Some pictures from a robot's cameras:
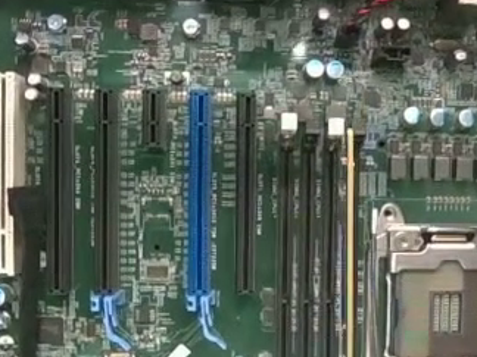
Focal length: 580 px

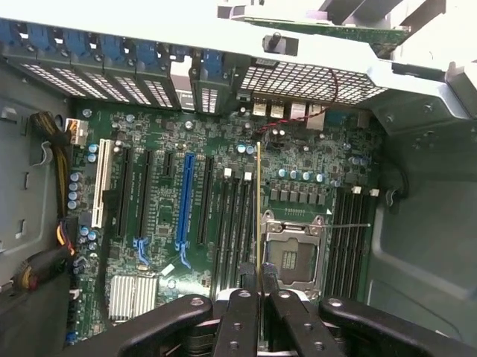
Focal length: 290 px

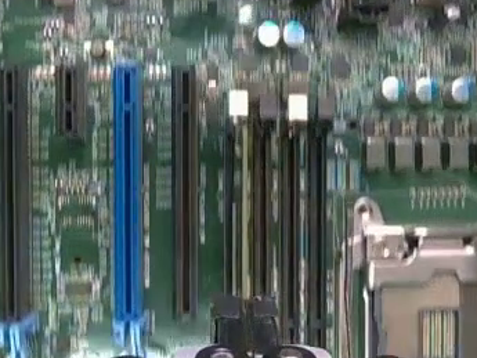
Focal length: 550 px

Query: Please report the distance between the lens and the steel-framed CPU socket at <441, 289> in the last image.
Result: Approximately 20.9 cm.
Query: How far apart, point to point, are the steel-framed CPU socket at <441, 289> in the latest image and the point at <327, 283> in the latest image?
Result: Around 4.3 cm, point to point.
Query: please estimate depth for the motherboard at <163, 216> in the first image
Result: It's roughly 26.8 cm from the lens.
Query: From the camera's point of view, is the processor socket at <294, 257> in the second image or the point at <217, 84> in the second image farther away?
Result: I think the processor socket at <294, 257> in the second image.
